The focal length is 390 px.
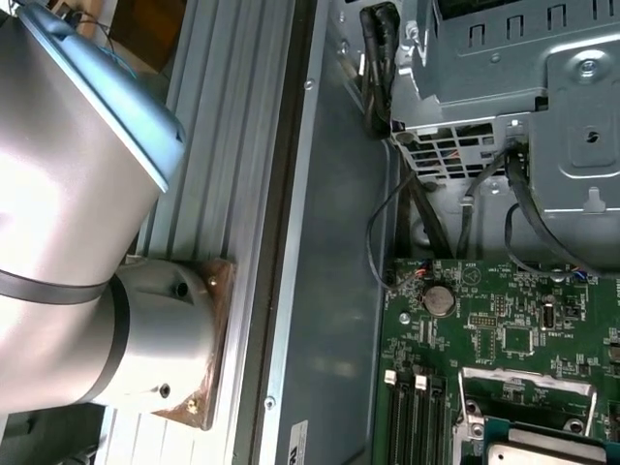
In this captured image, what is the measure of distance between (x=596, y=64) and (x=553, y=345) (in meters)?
0.065

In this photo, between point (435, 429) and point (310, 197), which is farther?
point (435, 429)

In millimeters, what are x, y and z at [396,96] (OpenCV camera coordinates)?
(22, -35, 93)

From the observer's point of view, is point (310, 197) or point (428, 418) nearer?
point (310, 197)

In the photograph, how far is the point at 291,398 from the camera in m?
0.076

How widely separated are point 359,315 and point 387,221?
1.19 inches

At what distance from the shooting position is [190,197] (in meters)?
0.137

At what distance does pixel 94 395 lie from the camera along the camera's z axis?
95mm

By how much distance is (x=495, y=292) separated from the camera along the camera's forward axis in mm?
102

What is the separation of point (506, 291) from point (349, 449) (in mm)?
58

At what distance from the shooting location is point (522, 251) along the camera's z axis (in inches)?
4.08

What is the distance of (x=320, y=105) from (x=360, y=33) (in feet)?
0.078

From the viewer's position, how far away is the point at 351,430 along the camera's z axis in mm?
99

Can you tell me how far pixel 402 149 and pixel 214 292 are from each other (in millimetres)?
78

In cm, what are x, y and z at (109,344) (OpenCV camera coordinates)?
(-4.9, 2.6, 9.5)

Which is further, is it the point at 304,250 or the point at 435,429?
the point at 435,429

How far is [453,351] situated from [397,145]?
58mm

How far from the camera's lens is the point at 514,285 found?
10.0 centimetres

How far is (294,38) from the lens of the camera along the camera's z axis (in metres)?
0.084

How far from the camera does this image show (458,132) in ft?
0.294

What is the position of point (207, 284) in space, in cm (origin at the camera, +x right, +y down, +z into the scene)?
(-3.5, 1.5, 13.3)
